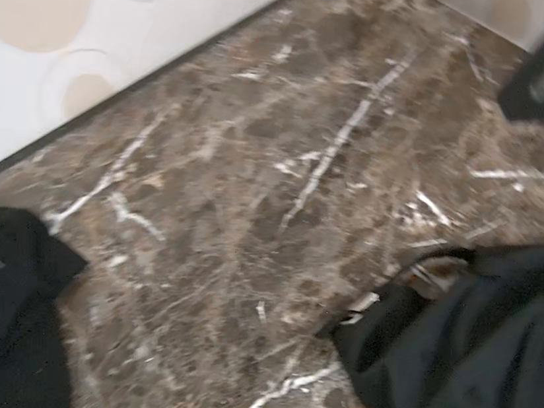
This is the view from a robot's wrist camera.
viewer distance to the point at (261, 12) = 56.0 cm
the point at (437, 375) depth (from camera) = 23.2 cm
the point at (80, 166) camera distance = 43.0 cm
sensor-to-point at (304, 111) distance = 45.7 cm
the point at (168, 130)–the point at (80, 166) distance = 8.6 cm
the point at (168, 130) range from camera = 45.1 cm
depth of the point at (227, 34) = 53.9 cm
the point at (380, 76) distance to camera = 48.1 cm
